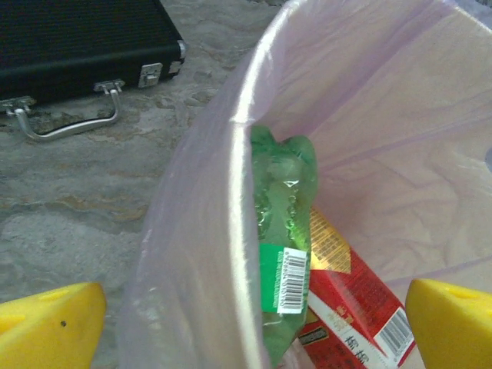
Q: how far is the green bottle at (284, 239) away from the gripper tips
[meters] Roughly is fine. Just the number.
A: 0.07
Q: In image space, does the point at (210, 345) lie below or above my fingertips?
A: below
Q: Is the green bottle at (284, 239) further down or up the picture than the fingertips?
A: up
